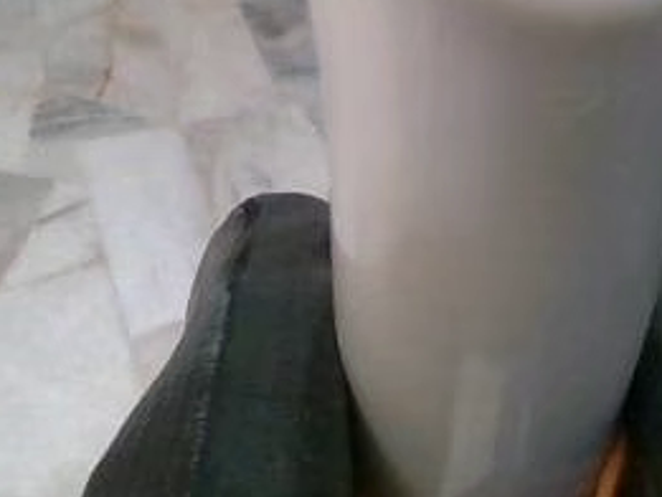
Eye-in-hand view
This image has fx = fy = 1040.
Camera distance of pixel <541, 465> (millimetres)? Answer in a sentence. Pixel <541, 465> lies at roughly 67 mm from the camera.
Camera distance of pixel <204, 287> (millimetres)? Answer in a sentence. Pixel <204, 287> lies at roughly 77 mm from the camera.
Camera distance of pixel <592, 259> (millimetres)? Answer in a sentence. Pixel <592, 259> lies at roughly 57 mm from the camera.
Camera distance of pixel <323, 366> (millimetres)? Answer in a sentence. Pixel <323, 366> lies at roughly 69 mm from the camera.
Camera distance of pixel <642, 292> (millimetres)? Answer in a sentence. Pixel <642, 292> lies at roughly 61 mm from the camera.
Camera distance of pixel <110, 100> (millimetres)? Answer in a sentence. Pixel <110, 100> lies at roughly 1411 mm from the camera.
